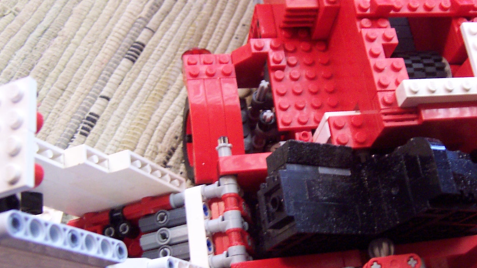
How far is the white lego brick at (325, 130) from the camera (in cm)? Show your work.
Edges: (313, 142), (349, 110)
True size ≈ 2.3 cm
Size in the image = √((349 − 313)² + (142 − 110)²) = 48 px
Focal length ≈ 660 px
Distance = focal length × true size / size in the image = 660 × 2.3 / 48 = 31.6 cm
